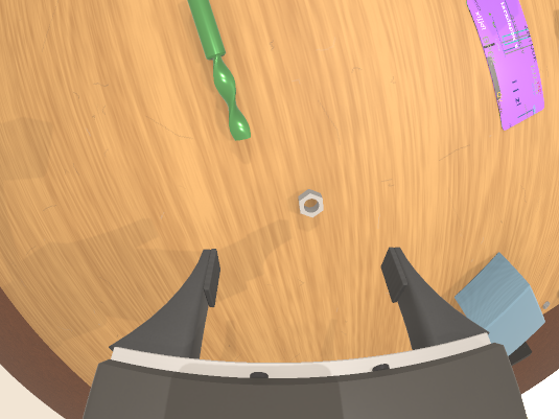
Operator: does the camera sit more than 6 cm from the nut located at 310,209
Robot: Yes
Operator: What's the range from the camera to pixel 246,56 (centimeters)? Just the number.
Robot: 12
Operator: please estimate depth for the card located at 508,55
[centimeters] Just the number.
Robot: 11
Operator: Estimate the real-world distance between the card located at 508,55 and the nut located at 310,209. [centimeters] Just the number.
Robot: 17
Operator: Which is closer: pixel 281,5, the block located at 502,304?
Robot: pixel 281,5
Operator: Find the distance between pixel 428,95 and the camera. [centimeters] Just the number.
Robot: 13
